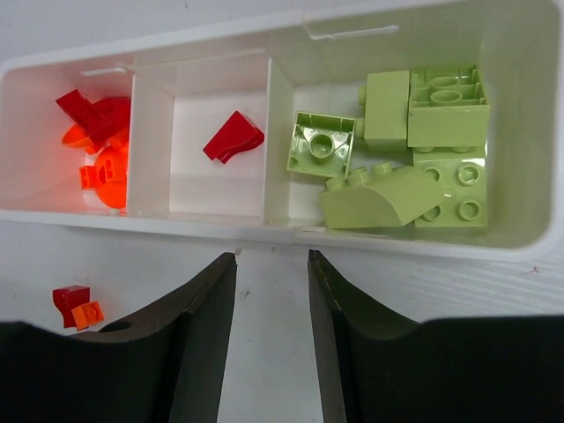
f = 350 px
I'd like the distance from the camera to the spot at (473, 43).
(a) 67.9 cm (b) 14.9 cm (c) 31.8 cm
b

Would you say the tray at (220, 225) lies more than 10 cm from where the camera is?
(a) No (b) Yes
b

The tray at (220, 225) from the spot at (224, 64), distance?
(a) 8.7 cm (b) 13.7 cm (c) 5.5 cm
a

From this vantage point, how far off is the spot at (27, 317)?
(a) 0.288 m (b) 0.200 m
a

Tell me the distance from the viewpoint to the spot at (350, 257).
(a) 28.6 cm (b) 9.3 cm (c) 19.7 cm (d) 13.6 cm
c

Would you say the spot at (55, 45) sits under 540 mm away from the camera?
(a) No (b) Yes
b

